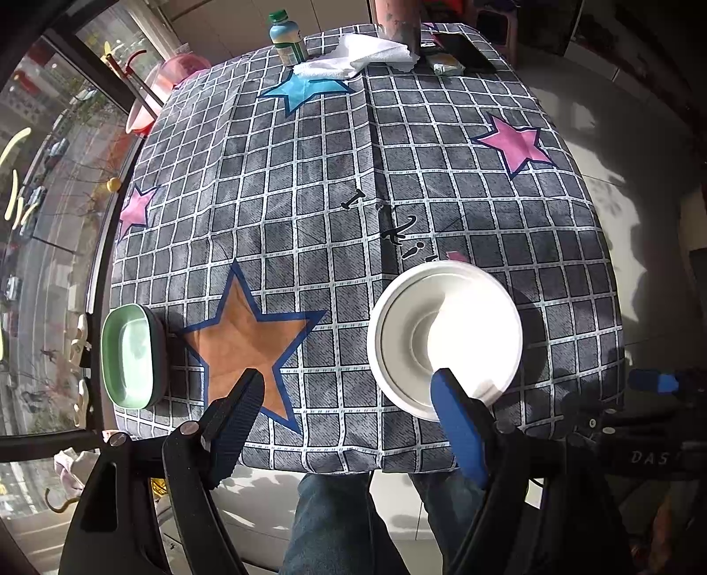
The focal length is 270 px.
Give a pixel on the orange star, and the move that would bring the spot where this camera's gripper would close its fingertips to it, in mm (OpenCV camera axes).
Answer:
(245, 339), offset (-115, 8, 159)

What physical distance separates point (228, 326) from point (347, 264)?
0.155m

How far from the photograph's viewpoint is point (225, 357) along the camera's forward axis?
289 mm

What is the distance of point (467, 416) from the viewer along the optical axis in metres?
0.078

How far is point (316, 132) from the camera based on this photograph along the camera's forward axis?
1.077 ft

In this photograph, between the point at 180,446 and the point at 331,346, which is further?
the point at 331,346

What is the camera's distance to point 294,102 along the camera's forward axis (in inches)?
13.76

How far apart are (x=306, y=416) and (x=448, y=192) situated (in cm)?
29.5

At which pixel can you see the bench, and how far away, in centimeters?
(442, 146), 29.5 centimeters

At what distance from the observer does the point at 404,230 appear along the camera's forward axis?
28.2 cm

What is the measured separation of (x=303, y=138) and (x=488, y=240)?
0.912 feet

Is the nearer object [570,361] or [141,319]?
[570,361]

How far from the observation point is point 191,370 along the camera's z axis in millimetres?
294

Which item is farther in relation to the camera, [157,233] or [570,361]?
[157,233]

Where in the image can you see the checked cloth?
(273, 189)

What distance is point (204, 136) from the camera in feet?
1.219

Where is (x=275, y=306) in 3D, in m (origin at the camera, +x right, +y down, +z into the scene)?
(-0.080, 0.006, 0.293)

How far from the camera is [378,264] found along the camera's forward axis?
27.0cm

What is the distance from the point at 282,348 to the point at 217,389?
0.329 ft

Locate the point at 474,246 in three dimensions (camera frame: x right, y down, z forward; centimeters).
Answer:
(13.9, -6.0, 26.9)
